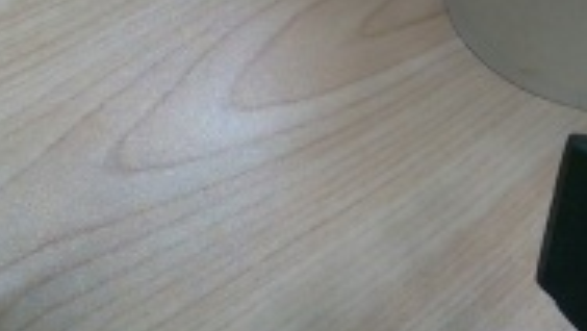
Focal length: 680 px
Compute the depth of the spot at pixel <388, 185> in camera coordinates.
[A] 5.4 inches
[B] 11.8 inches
[A] 5.4 inches
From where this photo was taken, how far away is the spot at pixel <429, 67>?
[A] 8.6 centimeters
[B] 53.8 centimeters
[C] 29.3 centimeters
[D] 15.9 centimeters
[D] 15.9 centimeters
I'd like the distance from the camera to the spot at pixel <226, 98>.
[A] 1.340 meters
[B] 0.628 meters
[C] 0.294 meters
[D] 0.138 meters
[D] 0.138 meters
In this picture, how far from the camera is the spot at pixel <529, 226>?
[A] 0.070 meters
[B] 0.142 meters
[B] 0.142 meters
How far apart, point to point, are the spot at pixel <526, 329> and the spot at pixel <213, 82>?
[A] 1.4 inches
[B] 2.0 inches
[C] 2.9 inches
[C] 2.9 inches
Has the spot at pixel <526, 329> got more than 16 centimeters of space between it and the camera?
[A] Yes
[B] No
[B] No
